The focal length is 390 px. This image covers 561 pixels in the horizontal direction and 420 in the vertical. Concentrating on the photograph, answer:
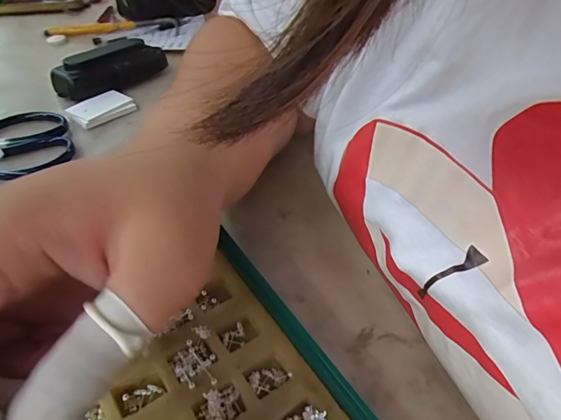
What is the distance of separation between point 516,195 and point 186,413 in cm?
16.3

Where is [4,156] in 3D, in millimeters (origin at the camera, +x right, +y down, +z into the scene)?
(-207, -40, 289)

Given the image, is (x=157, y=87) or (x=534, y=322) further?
(x=157, y=87)

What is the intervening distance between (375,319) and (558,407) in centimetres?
9.8

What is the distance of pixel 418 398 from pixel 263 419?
0.273ft

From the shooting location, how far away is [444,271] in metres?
0.170

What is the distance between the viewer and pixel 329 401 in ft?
0.541

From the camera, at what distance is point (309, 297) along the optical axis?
0.750 ft

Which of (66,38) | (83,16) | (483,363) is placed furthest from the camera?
(83,16)

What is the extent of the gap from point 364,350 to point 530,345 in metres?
0.086

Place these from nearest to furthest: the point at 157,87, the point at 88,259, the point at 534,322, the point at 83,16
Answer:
1. the point at 88,259
2. the point at 534,322
3. the point at 157,87
4. the point at 83,16

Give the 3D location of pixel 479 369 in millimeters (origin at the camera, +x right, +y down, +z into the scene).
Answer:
(84, 68, 163)

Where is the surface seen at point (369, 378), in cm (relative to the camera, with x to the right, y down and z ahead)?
(4.6, 8.7, 19.8)

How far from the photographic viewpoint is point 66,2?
502mm

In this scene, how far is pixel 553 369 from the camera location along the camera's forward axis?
0.135 m

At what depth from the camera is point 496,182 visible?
16.3cm

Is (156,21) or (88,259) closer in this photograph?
(88,259)

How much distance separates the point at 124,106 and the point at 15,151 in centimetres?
9.3

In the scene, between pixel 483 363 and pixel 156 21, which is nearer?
pixel 483 363

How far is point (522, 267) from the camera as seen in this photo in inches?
5.91

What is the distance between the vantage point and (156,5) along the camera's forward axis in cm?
48.8

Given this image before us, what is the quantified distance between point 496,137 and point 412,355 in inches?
4.78

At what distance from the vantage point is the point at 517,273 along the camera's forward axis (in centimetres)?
15.0
